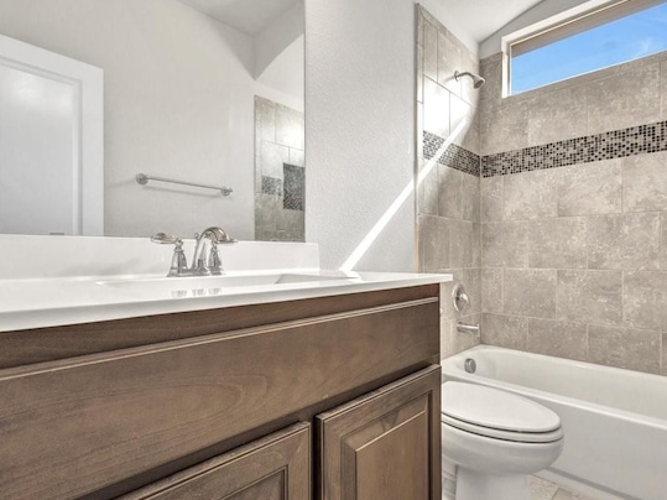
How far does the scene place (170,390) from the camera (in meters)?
0.52

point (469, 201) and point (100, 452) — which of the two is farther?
point (469, 201)

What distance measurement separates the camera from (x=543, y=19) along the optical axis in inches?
94.7

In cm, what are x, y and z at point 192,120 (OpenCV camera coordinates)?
(-43, -39, 119)

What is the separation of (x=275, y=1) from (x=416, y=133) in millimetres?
904

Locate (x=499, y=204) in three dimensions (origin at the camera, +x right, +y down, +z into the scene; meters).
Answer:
(1.04, -0.28, 2.54)

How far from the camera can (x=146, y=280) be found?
3.00 ft

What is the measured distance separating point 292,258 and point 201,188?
394 millimetres

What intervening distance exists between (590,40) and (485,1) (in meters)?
0.65

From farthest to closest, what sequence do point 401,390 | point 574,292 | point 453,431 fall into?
point 574,292, point 453,431, point 401,390

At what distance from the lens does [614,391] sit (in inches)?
81.5

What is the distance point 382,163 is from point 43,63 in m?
1.30

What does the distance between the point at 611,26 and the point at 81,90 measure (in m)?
2.66

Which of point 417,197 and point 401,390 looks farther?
point 417,197

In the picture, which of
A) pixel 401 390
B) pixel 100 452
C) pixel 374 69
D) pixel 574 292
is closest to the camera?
pixel 100 452

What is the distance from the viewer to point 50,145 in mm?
918

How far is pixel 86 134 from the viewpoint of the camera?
0.98 metres

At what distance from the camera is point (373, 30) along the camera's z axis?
182 cm

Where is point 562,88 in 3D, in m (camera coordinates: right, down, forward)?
(1.30, -0.92, 2.32)

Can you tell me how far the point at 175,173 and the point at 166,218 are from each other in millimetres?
137

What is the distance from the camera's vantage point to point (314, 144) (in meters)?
1.53

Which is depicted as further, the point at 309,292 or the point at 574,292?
the point at 574,292

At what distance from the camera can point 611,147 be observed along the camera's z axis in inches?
85.3
